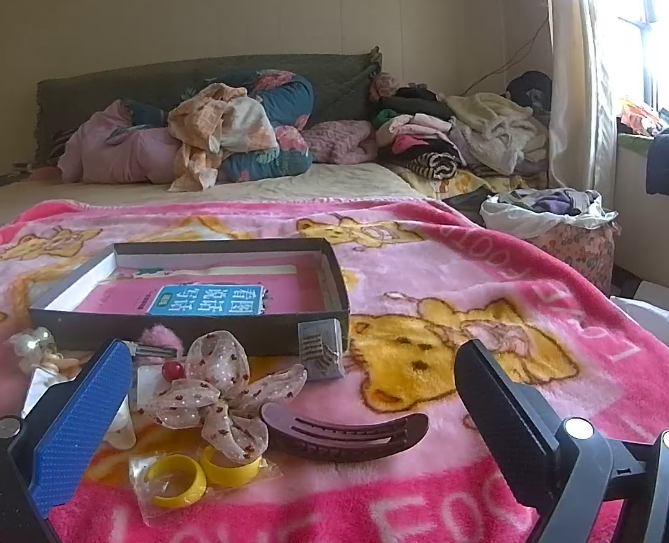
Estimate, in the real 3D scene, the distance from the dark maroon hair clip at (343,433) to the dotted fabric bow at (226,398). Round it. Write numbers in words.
eight centimetres
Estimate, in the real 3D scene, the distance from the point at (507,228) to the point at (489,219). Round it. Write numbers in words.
ten centimetres
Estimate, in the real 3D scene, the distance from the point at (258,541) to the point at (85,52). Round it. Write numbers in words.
two hundred eighty-one centimetres
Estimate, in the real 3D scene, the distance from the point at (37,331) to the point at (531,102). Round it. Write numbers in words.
two hundred twenty-five centimetres
